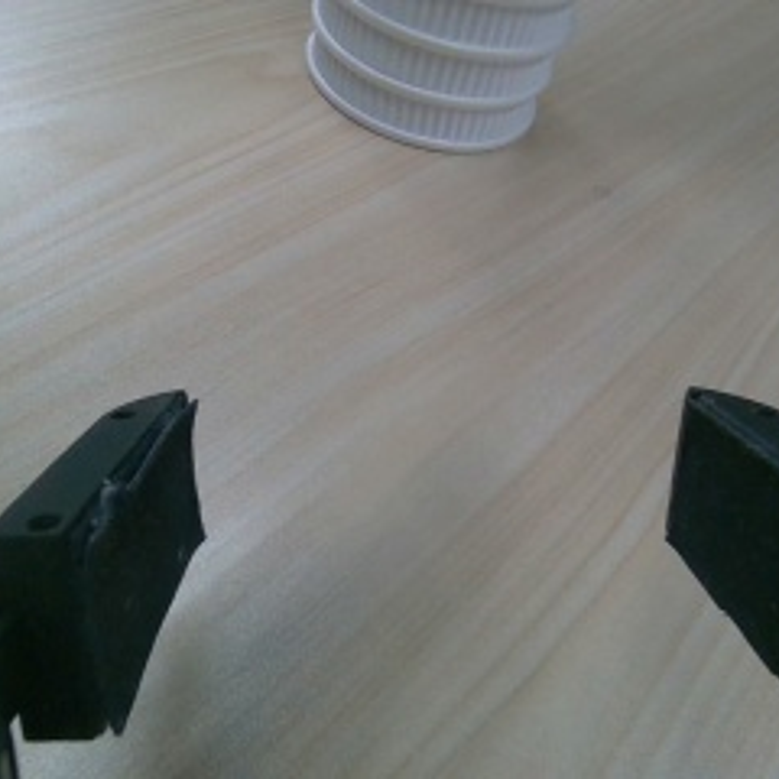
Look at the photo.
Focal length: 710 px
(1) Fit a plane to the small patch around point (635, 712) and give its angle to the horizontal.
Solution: 0 deg
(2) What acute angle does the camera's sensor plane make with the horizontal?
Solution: 39 deg
